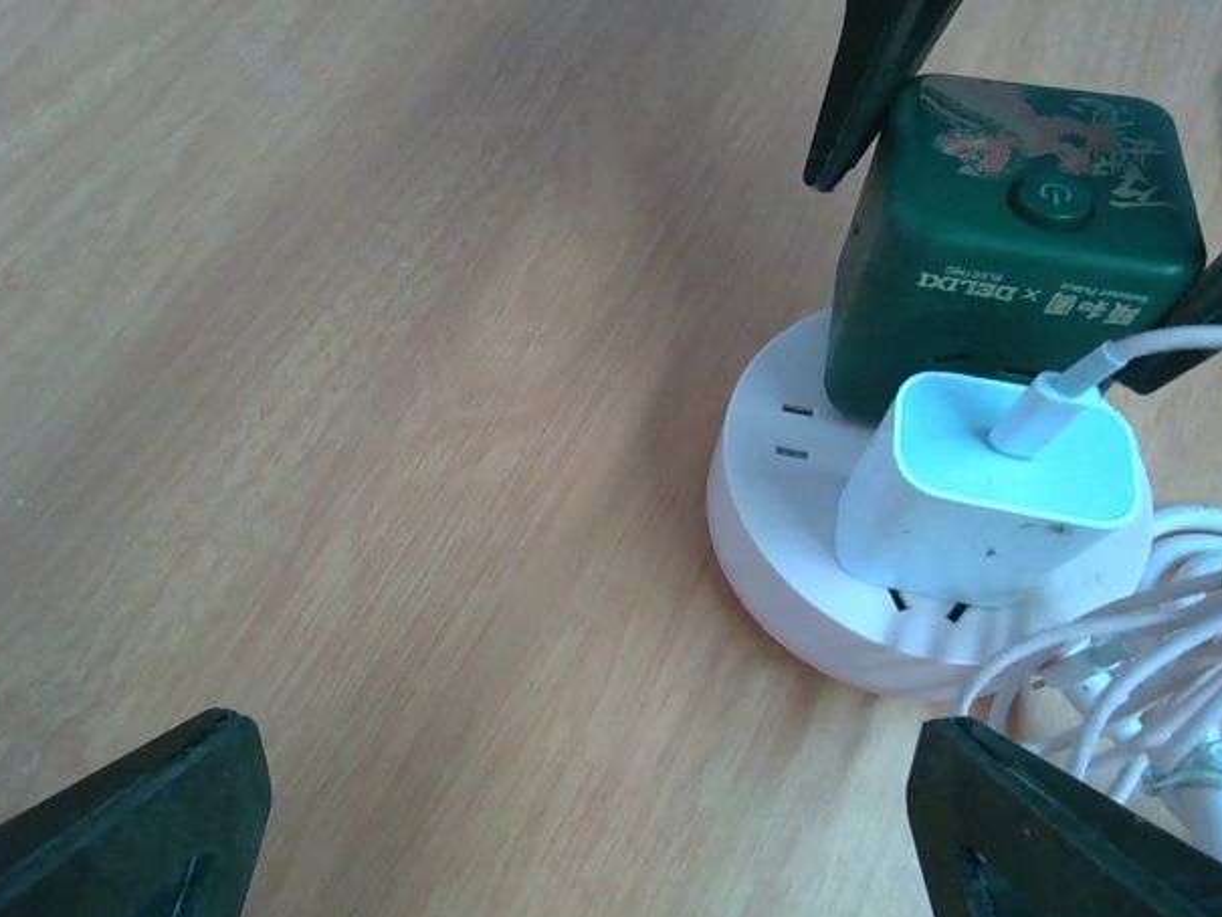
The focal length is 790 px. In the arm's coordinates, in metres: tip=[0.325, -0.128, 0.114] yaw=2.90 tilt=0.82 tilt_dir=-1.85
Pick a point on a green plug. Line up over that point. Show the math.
Green plug: at (1025, 233)
Spot straight below the gripper: (571, 770)
Error right in the picture ~ 0.078 m
Error up in the picture ~ 0.090 m
Picture right, in the arm's axes = (cos(yaw), sin(yaw)) = (cos(2.90), sin(2.90)) = (-0.971, 0.239)
Picture up, in the arm's axes = (-sin(yaw), cos(yaw)) = (-0.239, -0.971)
Move = error right * picture right + error up * picture up = 0.078 * (-0.971, 0.239) + 0.090 * (-0.239, -0.971) = (-0.097, -0.069) m
Target = tip + move = (0.325, -0.128) + (-0.097, -0.069) = (0.228, -0.197) m
Distance to move = sqrt((-0.097)**2 + (-0.069)**2) = 0.119 m
Lined up to begin with (within 0.02 m)? 0.119 >= 0.02, so no
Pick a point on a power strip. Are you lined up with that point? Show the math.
Power strip: at (786, 453)
Spot straight below the gripper: (571, 770)
Error right in the picture ~ 0.049 m
Error up in the picture ~ 0.072 m
Picture right, in the arm's axes = (cos(yaw), sin(yaw)) = (cos(2.90), sin(2.90)) = (-0.971, 0.239)
Picture up, in the arm's axes = (-sin(yaw), cos(yaw)) = (-0.239, -0.971)
Move = error right * picture right + error up * picture up = 0.049 * (-0.971, 0.239) + 0.072 * (-0.239, -0.971) = (-0.065, -0.058) m
Target = tip + move = (0.325, -0.128) + (-0.065, -0.058) = (0.260, -0.186) m
Distance to move = sqrt((-0.065)**2 + (-0.058)**2) = 0.087 m
Lined up (within 0.02 m)? 0.087 >= 0.02, so no
